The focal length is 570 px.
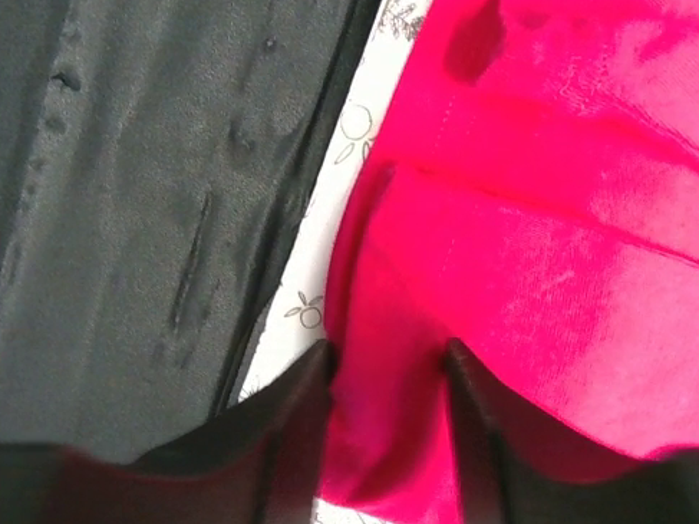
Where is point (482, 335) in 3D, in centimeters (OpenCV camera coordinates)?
(3.5, 1.9, 14.3)

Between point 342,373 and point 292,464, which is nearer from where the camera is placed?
point 292,464

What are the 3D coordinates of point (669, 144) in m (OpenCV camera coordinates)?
(0.077, -0.028, 0.130)

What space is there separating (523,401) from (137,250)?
0.10 metres

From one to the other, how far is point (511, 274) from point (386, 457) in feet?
0.19

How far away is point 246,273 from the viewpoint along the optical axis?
0.490 ft

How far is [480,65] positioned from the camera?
0.13 metres

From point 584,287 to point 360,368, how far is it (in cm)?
6.2

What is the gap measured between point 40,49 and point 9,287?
60 mm

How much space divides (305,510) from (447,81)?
0.330 feet

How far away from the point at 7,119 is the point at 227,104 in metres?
0.05

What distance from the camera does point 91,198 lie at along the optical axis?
0.15 metres

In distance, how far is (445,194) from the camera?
137mm

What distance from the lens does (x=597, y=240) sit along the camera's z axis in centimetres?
14.1

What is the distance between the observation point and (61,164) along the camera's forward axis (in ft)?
0.48

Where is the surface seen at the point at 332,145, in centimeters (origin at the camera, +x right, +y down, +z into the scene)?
(-0.4, -2.9, 14.3)

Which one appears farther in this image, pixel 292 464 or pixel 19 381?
pixel 19 381

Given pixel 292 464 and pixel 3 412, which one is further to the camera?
pixel 3 412

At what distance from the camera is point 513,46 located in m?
0.12

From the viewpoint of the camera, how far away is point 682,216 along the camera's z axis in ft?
0.46

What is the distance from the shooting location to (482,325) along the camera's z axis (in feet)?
0.47
